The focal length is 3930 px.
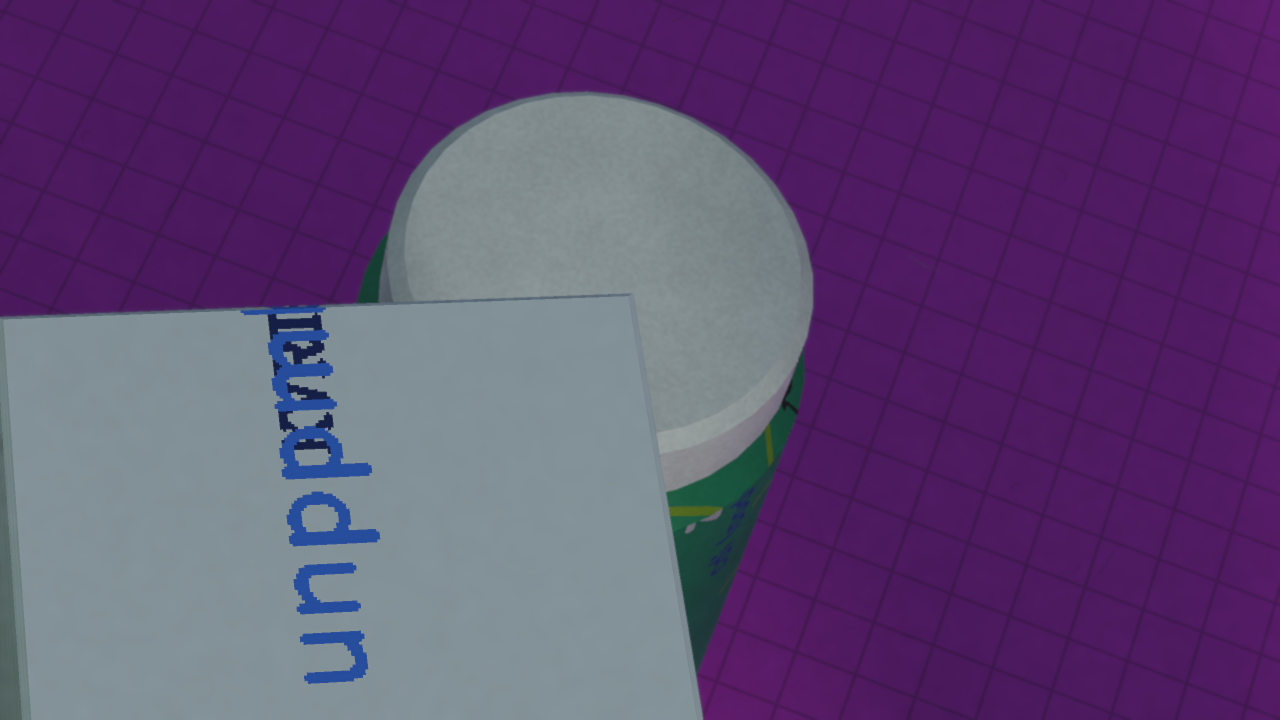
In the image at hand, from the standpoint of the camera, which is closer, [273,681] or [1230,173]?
[273,681]

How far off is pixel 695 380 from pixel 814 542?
0.14 meters

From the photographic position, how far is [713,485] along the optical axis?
0.51 m

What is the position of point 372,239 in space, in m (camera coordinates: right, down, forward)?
(-0.044, -0.020, 0.651)

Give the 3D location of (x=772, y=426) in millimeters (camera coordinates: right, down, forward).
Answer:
(17, 9, 515)

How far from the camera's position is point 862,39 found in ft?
2.26

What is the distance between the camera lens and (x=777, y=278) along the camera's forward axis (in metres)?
0.51

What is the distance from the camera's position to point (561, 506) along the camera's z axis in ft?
1.25

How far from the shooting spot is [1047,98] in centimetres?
68.8

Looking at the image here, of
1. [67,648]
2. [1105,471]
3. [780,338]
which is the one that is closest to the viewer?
[67,648]

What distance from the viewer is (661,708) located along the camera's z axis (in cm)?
37.3

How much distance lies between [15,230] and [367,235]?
5.8 centimetres

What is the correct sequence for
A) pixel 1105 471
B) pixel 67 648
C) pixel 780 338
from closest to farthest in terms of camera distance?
pixel 67 648, pixel 780 338, pixel 1105 471

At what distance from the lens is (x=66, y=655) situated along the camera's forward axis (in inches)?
14.39

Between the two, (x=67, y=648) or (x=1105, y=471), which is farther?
(x=1105, y=471)

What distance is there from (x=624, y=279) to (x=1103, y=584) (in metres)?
0.17

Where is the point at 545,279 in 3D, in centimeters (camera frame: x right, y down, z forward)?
(-1.2, -1.0, 50.0)

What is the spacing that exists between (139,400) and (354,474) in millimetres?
22

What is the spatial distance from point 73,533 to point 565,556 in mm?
47

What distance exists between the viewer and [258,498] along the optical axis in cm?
37.7

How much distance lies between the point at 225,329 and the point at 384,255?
4.74 inches

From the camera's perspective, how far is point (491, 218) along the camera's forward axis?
503 mm
